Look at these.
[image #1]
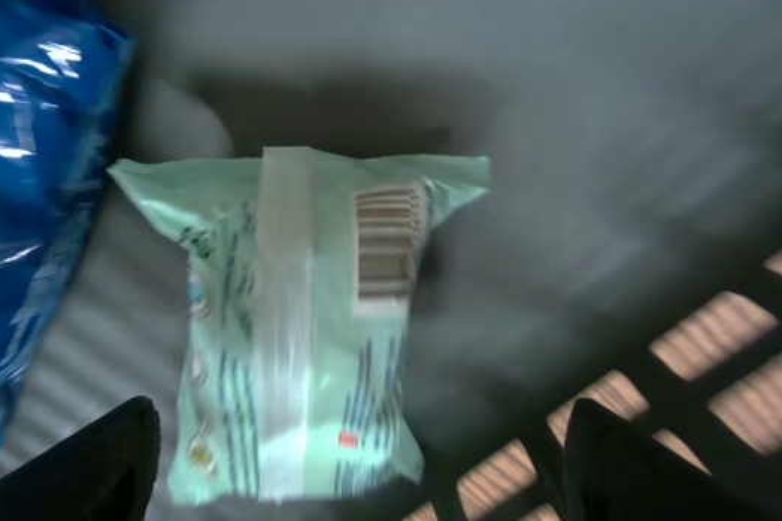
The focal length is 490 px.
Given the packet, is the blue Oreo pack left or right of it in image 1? left
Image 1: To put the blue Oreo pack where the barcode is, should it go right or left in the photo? right
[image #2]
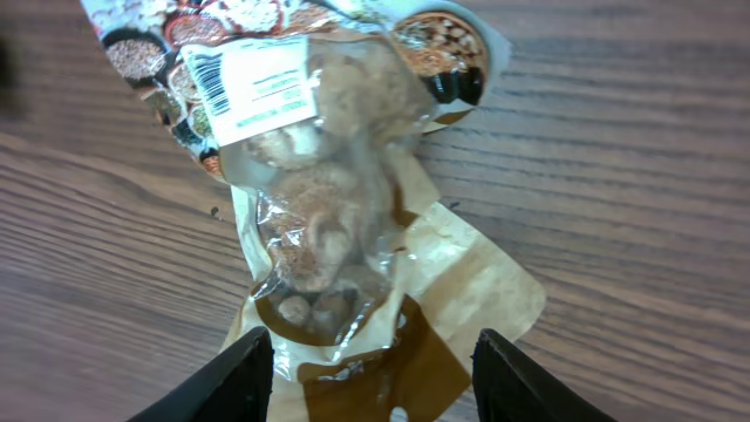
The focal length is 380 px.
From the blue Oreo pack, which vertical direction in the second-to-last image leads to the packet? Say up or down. down
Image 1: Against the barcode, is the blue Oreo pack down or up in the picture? up
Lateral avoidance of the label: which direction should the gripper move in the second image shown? right
